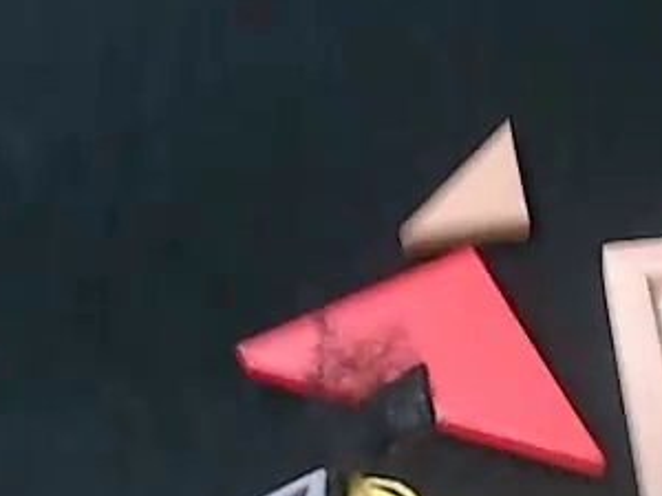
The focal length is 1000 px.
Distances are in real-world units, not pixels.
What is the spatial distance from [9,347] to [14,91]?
10.4 centimetres

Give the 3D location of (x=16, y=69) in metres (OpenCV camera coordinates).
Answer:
(-0.108, -0.061, 0.360)

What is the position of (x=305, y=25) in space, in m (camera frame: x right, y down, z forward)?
(-0.008, -0.074, 0.342)

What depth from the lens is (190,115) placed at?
0.329m

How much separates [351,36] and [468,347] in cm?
12.6

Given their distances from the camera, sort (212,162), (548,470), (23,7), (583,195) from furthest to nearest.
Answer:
(23,7) → (212,162) → (583,195) → (548,470)

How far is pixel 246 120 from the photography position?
12.71 inches

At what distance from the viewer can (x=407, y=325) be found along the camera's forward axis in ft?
0.871

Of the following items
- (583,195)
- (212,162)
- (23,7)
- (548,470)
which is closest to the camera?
(548,470)

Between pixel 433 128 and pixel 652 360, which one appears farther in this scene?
pixel 433 128

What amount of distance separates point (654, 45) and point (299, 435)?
16.0 cm

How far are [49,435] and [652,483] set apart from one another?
15.5 cm

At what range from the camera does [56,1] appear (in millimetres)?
378

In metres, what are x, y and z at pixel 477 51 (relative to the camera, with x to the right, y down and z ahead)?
(0.046, -0.061, 0.319)

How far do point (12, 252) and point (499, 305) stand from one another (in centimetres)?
14.9

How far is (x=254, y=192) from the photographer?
0.304m

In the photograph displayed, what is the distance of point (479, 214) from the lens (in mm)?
279

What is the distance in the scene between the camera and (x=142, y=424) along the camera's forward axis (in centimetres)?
26.5

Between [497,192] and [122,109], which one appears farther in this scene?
[122,109]

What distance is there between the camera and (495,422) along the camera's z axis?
0.796 ft

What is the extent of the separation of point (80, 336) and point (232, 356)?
0.152 ft

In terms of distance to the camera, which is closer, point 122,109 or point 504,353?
point 504,353

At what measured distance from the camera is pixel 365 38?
1.092 feet
